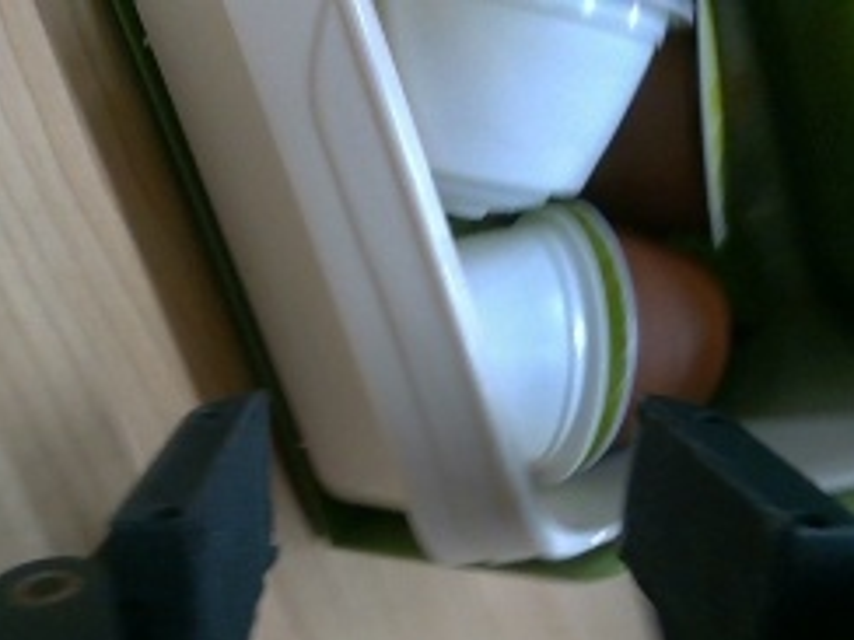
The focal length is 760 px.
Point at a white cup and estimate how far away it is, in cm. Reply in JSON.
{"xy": [540, 267], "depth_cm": 12.8}
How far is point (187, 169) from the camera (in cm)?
15.5
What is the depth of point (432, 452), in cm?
12.0
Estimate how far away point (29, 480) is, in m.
0.113
